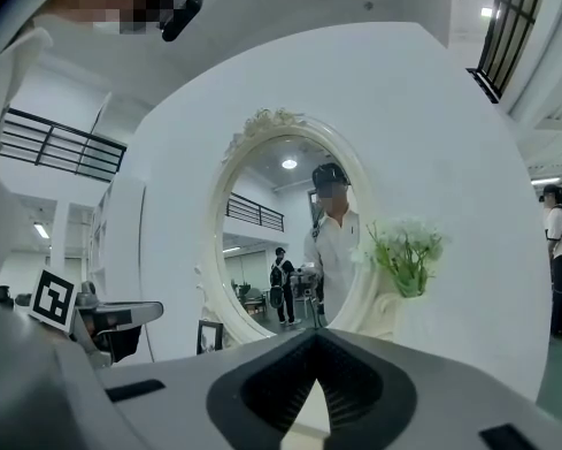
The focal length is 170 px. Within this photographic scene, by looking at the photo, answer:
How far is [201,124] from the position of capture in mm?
819

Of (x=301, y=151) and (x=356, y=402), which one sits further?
(x=301, y=151)

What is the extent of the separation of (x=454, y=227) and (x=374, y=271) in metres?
0.190

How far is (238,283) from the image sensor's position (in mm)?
536

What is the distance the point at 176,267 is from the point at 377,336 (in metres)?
0.799

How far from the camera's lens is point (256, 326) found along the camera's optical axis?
0.461 m

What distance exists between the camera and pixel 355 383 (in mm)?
55

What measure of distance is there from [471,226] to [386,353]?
365 millimetres

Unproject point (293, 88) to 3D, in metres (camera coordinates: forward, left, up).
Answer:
(0.523, -0.023, 0.466)

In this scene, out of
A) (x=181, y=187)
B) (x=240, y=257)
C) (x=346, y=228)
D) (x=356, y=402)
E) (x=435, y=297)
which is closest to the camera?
(x=356, y=402)

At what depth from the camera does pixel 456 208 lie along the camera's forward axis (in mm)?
238

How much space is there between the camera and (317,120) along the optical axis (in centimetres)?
41.7

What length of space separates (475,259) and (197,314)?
0.860 metres

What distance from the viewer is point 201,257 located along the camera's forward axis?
57.3 centimetres

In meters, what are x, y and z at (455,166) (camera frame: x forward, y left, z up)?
(0.252, -0.362, 0.142)

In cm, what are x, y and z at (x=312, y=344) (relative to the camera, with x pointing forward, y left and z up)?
(8.5, -1.6, -6.9)

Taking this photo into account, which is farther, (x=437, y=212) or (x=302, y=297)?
(x=302, y=297)

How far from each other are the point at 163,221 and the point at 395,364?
3.438 ft

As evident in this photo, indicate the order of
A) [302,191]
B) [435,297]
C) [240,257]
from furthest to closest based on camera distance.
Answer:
1. [240,257]
2. [302,191]
3. [435,297]

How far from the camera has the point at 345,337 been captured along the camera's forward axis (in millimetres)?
79

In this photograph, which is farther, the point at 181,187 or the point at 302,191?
the point at 181,187

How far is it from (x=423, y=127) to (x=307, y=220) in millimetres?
373

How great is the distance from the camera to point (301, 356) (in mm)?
77
